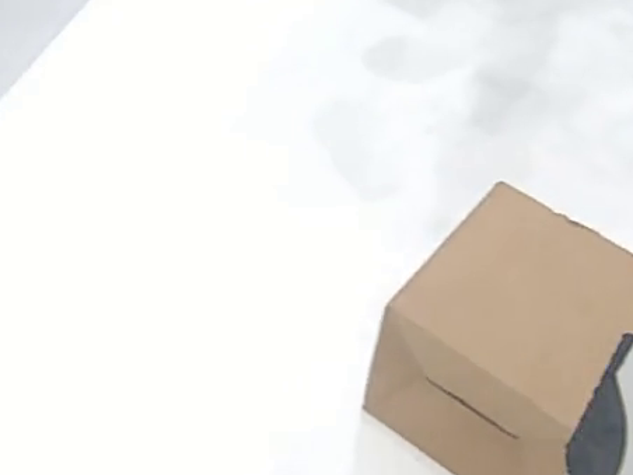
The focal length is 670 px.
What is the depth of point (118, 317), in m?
0.329
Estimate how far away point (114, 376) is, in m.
0.311
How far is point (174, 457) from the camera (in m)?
0.288
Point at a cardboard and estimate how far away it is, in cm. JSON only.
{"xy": [497, 345], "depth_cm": 22.4}
